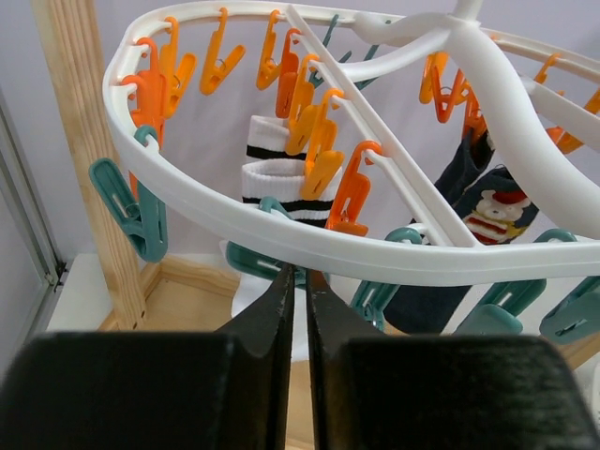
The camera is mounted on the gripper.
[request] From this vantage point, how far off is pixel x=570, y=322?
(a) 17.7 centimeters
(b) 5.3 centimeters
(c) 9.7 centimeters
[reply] a
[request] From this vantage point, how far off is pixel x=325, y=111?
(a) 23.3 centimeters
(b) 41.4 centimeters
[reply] a
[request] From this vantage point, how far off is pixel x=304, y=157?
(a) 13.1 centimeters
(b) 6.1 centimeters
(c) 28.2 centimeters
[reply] c
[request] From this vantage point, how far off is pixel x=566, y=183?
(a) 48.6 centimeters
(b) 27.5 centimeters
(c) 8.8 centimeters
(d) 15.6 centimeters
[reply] d
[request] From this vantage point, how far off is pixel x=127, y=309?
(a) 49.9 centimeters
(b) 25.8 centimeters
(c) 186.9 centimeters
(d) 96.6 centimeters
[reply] a
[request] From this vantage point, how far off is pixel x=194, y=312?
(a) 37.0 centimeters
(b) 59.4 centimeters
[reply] b
